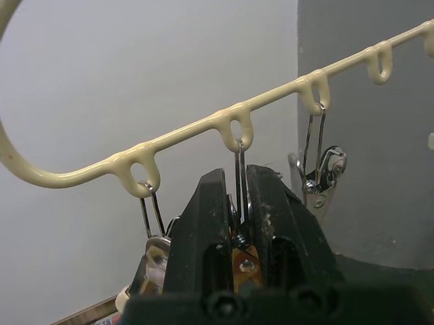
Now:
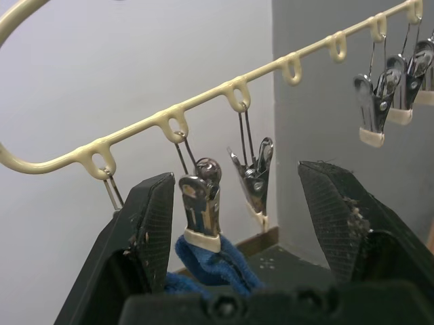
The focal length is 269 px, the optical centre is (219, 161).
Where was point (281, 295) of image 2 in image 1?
on the gripper
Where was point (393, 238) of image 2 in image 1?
on the gripper
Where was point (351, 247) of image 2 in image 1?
on the gripper
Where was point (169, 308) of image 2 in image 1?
on the gripper
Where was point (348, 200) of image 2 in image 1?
on the gripper
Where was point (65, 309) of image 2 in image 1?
on the gripper
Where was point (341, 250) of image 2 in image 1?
on the gripper
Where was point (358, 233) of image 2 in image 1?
on the gripper
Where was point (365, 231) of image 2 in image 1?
on the gripper
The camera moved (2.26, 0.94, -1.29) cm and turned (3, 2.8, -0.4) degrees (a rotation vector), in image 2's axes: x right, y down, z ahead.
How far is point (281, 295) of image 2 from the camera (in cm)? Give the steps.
Same point in image 1: it moves with the camera, so can't triangulate
Depth ≈ 5.5 cm
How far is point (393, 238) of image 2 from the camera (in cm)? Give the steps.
Same point in image 1: it moves with the camera, so can't triangulate
Depth ≈ 6.2 cm
